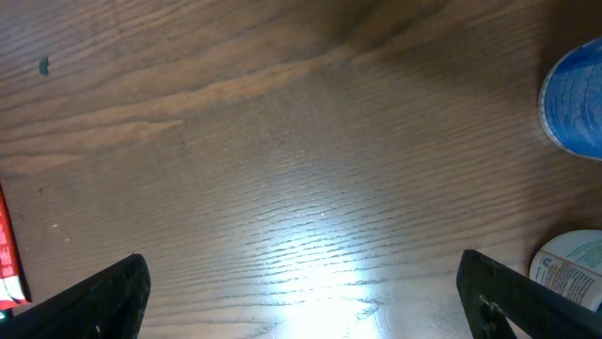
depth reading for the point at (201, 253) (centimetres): 25.7
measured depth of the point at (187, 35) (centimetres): 23.3
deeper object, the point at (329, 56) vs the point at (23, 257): point at (23, 257)
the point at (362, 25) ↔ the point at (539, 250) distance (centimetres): 19.2
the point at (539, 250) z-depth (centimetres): 20.2
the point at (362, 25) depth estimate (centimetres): 20.8
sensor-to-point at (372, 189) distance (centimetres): 22.3
